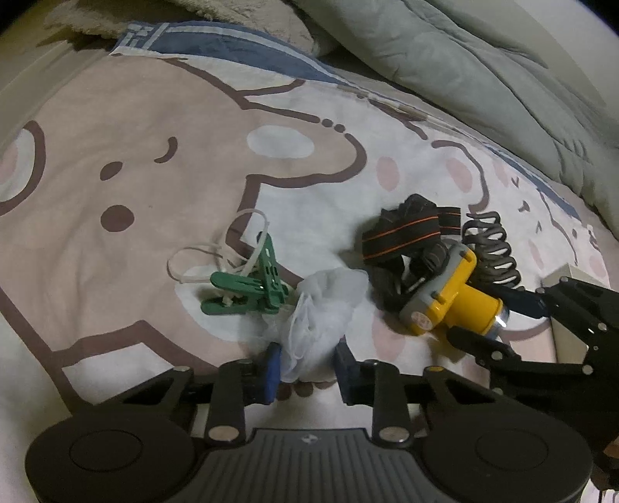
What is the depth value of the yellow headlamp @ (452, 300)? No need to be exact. 19 centimeters.
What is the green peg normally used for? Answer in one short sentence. It is used to clip laundry onto a line.
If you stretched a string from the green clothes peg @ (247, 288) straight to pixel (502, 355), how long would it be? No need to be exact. 16 centimeters.
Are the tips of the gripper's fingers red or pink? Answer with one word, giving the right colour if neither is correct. Blue
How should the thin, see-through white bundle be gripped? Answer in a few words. Pinch it gently, without tearing it.
